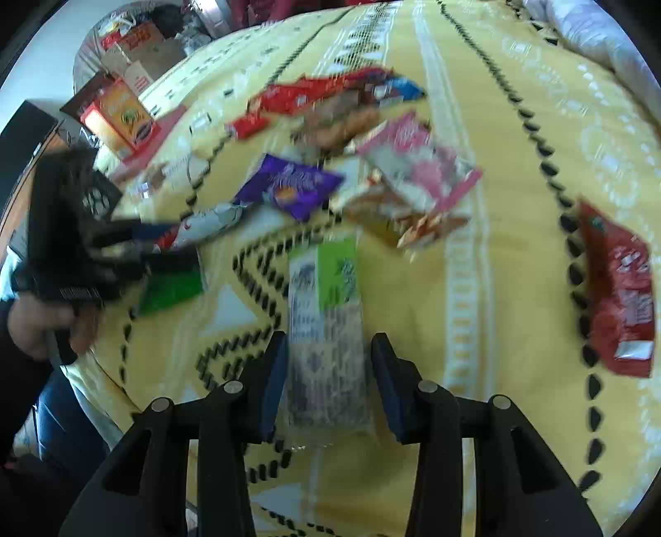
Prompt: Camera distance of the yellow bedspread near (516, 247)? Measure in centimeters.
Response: I'd say 12.9 centimeters.

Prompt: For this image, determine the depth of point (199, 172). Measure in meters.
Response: About 0.243 meters from the camera.

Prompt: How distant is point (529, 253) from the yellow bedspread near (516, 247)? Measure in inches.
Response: Around 0.4 inches.

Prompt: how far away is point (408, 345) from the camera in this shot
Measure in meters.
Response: 0.126 meters.

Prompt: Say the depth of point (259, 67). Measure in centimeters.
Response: 35.8 centimeters, roughly.

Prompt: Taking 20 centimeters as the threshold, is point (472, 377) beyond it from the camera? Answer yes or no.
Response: No

